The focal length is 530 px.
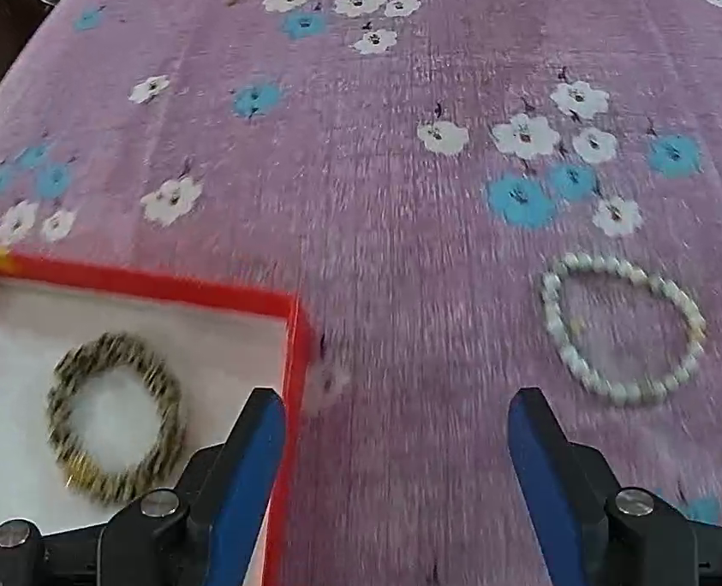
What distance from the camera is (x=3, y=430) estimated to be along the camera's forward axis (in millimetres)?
172

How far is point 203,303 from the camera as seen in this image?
178 millimetres

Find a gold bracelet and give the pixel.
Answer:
(115, 421)

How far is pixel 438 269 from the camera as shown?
7.41 inches

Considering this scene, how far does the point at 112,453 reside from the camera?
167 millimetres

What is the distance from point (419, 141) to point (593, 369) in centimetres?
11.3

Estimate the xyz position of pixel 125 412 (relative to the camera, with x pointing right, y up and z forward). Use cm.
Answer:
(-8.5, -4.3, 17.2)

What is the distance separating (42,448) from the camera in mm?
169

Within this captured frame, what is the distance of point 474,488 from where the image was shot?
15.9cm

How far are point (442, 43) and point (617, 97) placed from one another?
8.8cm

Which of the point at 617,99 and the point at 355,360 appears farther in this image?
the point at 617,99

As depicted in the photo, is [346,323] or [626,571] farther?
[346,323]

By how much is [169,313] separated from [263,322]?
0.036 meters

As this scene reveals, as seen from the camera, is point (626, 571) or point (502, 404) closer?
point (626, 571)

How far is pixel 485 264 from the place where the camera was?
187 millimetres

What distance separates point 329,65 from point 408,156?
0.220 ft

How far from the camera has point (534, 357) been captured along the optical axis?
0.566ft

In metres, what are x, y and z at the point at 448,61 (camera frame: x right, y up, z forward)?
(0.040, 0.107, 0.225)
